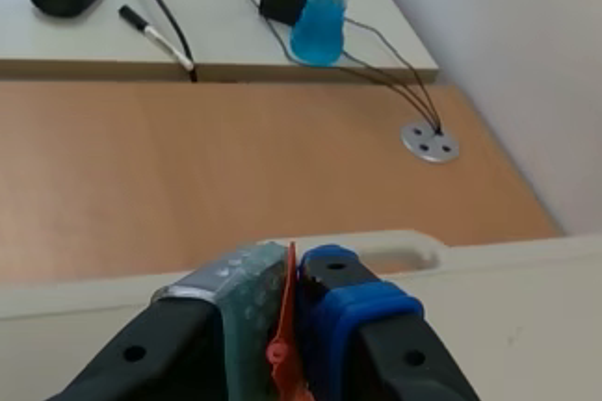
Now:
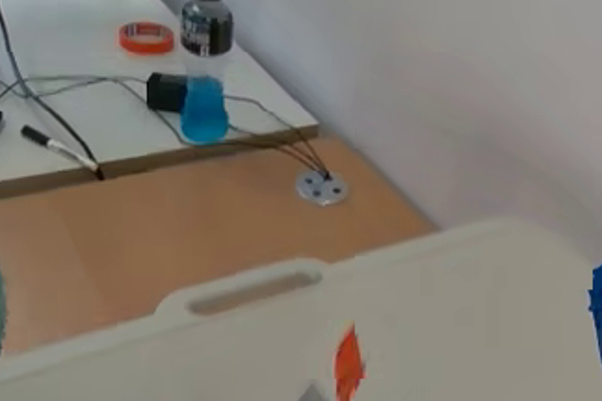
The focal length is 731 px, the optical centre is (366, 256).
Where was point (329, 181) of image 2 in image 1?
[440, 136]
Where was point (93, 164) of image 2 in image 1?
[189, 62]
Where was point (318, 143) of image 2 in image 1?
[435, 91]
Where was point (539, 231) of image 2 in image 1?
out of view
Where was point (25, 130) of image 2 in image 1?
[123, 10]
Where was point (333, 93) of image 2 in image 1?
[463, 39]
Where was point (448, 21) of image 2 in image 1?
out of view
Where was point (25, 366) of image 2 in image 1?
[68, 299]
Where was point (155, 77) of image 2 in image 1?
out of view
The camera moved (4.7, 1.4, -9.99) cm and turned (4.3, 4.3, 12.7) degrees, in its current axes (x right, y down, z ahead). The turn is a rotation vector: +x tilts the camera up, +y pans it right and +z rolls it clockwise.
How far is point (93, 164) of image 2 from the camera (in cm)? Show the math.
Same point in image 1: (189, 62)
Lens distortion: small
Without the rotation = (189, 62) rotated by (-4.3, -4.3, -12.7) degrees = (100, 165)
Disparity in x = 100 - 93 = 7 px, too small to triangulate
Depth ≈ 96.2 cm
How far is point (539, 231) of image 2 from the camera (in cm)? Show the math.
Same point in image 1: out of view, so can't triangulate
Depth ≈ 62.9 cm
